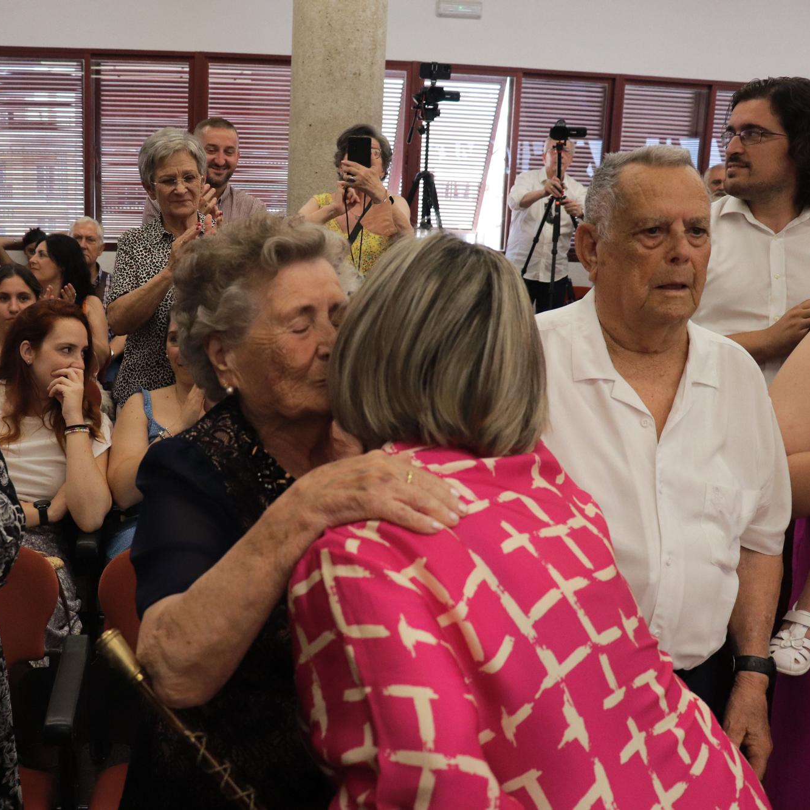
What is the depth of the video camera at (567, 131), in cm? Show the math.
Edge pixels: (552, 126), (584, 137)
True size ≈ 21.1 cm
Size in pixels = √((584 - 552)² + (137 - 126)²) = 34 px
Focal length ≈ 950 px
Distance = focal length × true size / size in pixels = 950 × 21.1 / 34 = 589.6 cm
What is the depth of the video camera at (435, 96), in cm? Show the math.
Edge pixels: (429, 62), (429, 124)
True size ≈ 33.4 cm
Size in pixels = 124 - 62 = 62 px
Distance = focal length × true size / size in pixels = 950 × 33.4 / 62 = 511.8 cm
